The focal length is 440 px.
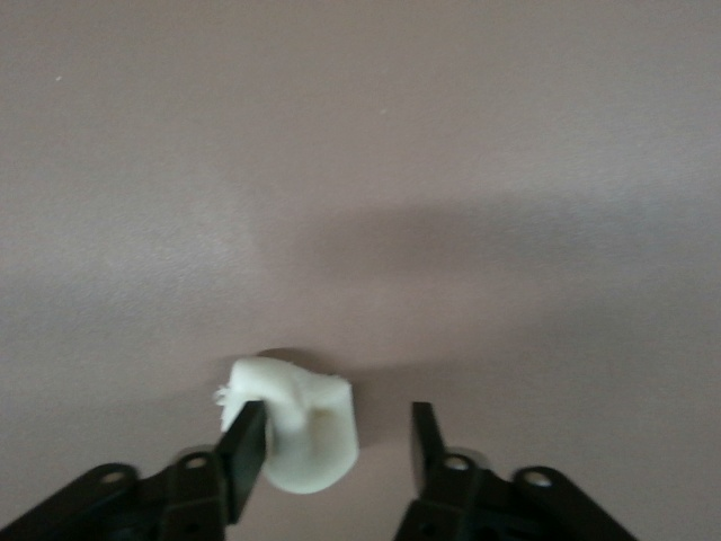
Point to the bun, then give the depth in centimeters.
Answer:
(295, 423), 15.1 centimeters

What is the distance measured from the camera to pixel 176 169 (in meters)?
0.174

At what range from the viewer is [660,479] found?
189 mm

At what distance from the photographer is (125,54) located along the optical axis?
0.170 m

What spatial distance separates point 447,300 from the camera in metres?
0.181

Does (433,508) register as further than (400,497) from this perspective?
No

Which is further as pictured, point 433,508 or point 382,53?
point 382,53

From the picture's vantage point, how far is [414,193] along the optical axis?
17.7 centimetres

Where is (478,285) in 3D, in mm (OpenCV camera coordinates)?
(47, 4, 181)

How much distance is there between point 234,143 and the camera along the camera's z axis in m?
0.174

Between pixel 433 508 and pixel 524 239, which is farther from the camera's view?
pixel 524 239

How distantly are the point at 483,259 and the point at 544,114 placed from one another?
0.064 meters

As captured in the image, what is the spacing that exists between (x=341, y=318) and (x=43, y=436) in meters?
0.133

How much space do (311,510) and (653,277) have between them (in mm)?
175

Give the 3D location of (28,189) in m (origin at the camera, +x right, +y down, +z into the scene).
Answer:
(-0.134, -0.034, 0.172)

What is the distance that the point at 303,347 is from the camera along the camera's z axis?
0.180 meters

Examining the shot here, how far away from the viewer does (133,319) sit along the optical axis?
0.580 feet
